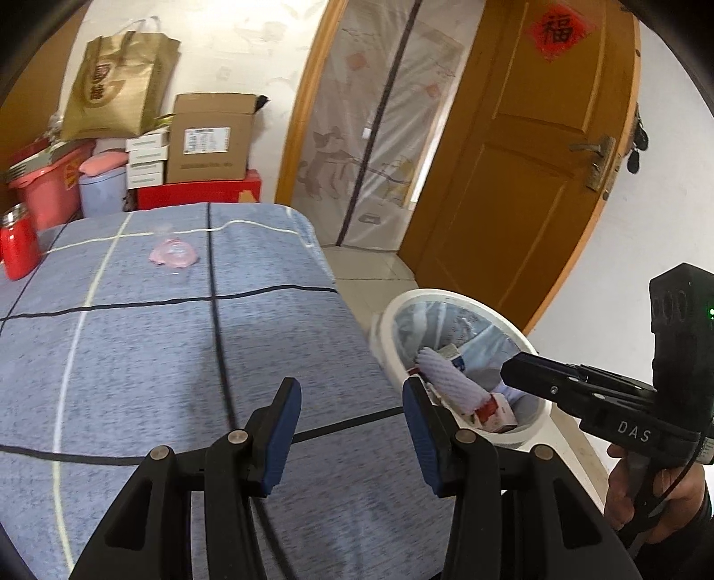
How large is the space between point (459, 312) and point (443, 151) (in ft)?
4.02

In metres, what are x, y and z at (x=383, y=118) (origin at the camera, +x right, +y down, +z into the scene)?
(0.144, -0.941, 1.092)

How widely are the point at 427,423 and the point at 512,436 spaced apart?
0.658 feet

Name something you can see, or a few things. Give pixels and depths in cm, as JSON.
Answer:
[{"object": "crumpled pink plastic wrapper", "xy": [173, 255], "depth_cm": 27.5}]

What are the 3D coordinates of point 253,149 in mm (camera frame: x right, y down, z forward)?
(-347, -559, 781)

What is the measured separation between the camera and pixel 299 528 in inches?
4.86

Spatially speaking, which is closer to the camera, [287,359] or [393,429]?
[393,429]

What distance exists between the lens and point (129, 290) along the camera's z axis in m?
0.23

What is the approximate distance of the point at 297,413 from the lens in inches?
4.20

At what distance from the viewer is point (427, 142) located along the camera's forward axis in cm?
125.4

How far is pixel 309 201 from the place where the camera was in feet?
4.23

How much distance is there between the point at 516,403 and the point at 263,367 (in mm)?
329

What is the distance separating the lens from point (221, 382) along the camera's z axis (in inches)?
7.53

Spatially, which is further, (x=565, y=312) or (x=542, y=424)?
(x=565, y=312)

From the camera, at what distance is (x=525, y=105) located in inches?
25.74

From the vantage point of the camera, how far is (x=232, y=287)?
0.28m

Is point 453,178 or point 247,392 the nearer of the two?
point 247,392

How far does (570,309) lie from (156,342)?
1.28 meters
